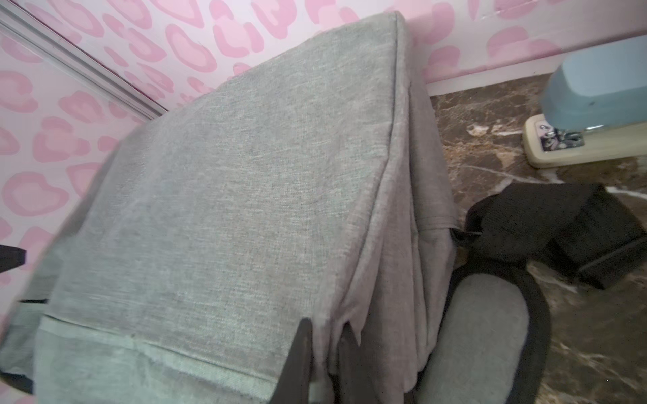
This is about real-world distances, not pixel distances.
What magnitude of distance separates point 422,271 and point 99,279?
252 mm

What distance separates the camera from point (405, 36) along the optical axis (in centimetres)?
15.2

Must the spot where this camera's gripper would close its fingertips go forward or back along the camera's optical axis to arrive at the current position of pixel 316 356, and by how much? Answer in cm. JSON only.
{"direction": "back", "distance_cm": 1.7}

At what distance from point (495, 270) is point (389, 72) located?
0.147 metres

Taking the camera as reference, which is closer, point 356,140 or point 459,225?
point 356,140

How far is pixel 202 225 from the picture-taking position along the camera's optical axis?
6.50 inches

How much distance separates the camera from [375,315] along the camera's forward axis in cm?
10.2

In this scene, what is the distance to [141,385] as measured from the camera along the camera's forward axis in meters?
0.133

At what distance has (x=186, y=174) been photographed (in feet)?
0.661

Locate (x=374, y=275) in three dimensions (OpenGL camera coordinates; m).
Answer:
(0.023, -0.030, -0.100)

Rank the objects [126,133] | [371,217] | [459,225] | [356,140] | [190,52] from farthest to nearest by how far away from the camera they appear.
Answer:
[126,133], [190,52], [459,225], [356,140], [371,217]

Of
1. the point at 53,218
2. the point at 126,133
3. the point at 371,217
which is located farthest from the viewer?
the point at 126,133

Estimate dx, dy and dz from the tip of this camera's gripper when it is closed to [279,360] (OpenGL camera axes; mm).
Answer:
(-21, -20, -14)

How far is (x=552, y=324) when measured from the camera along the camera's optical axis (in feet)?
0.474

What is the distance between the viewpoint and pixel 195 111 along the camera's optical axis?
23.3 cm

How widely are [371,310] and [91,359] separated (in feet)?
0.627

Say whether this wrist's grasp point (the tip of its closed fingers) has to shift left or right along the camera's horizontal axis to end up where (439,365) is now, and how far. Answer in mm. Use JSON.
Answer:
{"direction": "right", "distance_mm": 82}

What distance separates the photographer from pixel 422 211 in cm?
16.0

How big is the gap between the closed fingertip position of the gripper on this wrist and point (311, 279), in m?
0.025

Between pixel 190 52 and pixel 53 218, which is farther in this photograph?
pixel 53 218

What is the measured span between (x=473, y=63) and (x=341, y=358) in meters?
0.303

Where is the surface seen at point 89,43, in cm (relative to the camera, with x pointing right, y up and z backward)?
(-39.1, 25.1, -38.1)

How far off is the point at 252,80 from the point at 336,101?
0.099 m

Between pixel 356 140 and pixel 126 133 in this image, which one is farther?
pixel 126 133

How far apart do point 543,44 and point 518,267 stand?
206 millimetres

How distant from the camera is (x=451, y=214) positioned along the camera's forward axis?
157 millimetres

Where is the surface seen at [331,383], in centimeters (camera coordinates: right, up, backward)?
(0.3, -5.8, -7.8)
